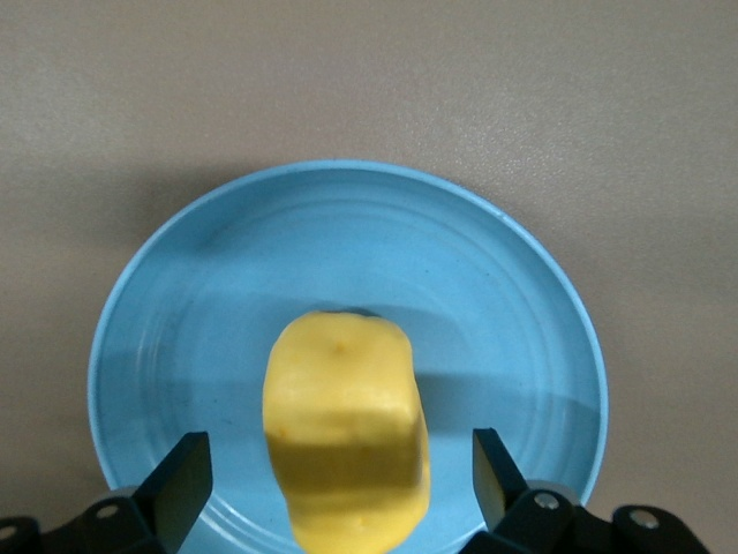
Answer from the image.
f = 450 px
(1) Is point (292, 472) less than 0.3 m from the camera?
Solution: Yes.
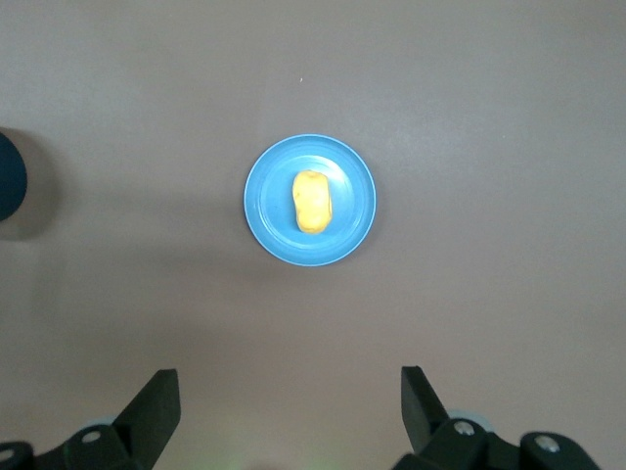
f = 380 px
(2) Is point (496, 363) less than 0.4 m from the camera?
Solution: No.
